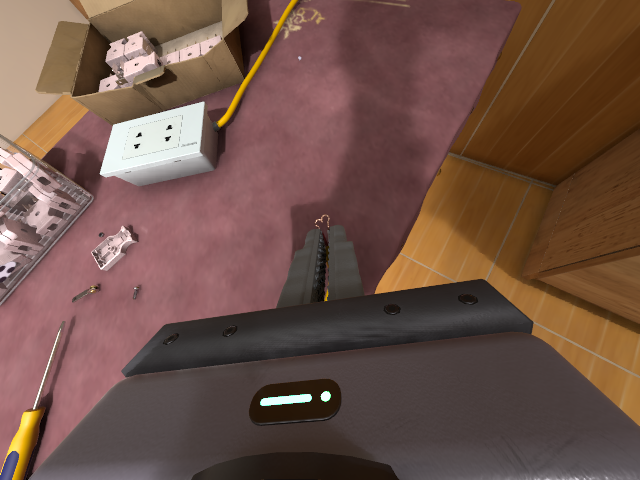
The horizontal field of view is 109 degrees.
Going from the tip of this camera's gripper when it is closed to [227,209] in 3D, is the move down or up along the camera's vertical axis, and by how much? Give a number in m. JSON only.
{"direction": "up", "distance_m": 0.034}

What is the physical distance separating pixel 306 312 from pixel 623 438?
62 millimetres

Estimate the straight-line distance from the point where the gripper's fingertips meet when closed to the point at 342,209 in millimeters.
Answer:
52

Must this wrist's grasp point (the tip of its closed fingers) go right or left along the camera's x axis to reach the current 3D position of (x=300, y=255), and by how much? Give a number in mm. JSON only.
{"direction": "left", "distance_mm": 19}

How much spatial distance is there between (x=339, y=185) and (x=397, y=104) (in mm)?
120

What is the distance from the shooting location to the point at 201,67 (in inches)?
10.99

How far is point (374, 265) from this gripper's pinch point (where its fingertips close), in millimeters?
50

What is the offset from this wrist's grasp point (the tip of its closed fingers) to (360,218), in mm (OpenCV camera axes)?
(32, -21, 33)

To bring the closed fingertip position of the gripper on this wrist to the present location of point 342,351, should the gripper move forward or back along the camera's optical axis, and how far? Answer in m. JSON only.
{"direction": "back", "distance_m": 0.129}

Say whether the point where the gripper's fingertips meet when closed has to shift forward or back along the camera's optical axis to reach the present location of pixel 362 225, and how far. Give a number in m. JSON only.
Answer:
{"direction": "forward", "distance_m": 0.030}

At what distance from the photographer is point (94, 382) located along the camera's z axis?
21.0cm

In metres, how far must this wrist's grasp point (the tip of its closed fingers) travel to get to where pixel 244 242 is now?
0.095

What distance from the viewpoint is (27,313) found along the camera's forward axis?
249mm

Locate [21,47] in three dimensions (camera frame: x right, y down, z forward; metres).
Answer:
(-1.550, -1.000, 1.179)

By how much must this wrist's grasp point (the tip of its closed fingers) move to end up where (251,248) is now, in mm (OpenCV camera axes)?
(-75, 8, 42)

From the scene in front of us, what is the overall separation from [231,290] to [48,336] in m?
0.204

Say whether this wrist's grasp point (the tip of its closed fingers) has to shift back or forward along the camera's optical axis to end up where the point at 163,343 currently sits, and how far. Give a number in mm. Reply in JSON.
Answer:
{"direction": "back", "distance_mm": 113}

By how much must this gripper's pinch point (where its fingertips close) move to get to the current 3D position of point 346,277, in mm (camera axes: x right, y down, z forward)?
(6, 17, -80)

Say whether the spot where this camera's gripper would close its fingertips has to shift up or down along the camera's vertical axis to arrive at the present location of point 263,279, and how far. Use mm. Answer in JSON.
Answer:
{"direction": "down", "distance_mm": 37}

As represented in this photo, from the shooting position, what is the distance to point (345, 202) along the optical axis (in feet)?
0.744
